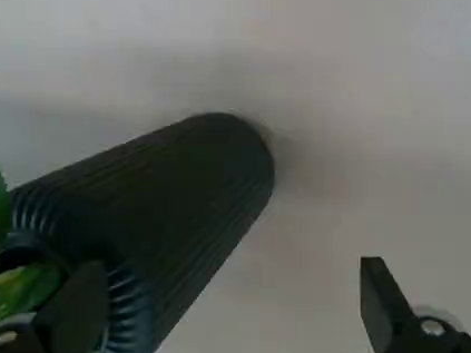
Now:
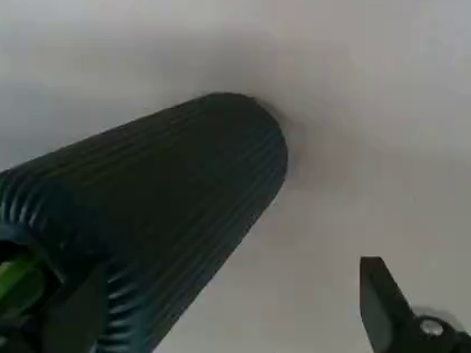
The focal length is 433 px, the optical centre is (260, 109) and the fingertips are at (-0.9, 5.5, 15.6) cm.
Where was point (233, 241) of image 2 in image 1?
[230, 245]
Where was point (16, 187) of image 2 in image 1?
[26, 198]
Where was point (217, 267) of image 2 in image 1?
[215, 269]
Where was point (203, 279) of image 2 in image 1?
[201, 282]
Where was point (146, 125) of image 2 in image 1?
[147, 143]
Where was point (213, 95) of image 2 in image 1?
[204, 115]
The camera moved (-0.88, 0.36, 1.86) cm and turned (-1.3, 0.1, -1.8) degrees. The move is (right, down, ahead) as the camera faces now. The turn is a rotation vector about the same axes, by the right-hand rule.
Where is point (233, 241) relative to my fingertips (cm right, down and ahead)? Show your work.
In image 1: (230, 245)
Lens distortion: small
Without the rotation = (230, 245) rotated by (1.3, -0.1, 1.8) degrees = (225, 233)
Shift in x = 225 - 233 = -8 px, too small to triangulate
Depth by eye ≈ 21.8 cm
Right of the camera = (x - centre x) × depth / focal length = (233 - 260) × 21.8 / 433 = -1.4 cm
Down from the camera = (y - centre y) × depth / focal length = (241 - 109) × 21.8 / 433 = 6.6 cm
Offset = (right, down, depth) - fingertips = (-1.4, 6.6, 21.8) - (-0.9, 5.5, 15.6) = (-0.5, 1.1, 6.2) cm
Would closing now pinch that exact spot? no
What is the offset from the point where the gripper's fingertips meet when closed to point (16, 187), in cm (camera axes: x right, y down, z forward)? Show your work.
In image 1: (26, 198)
Lens distortion: small
Without the rotation = (26, 198) rotated by (1.3, -0.1, 1.8) degrees = (23, 181)
Shift in x = 23 - 16 = 7 px, too small to triangulate
Depth by eye ≈ 15.4 cm
Right of the camera = (x - centre x) × depth / focal length = (16 - 260) × 15.4 / 433 = -8.7 cm
Down from the camera = (y - centre y) × depth / focal length = (187 - 109) × 15.4 / 433 = 2.8 cm
Offset = (right, down, depth) - fingertips = (-8.7, 2.8, 15.4) - (-0.9, 5.5, 15.6) = (-7.8, -2.7, -0.2) cm
Would closing now pinch that exact spot? no
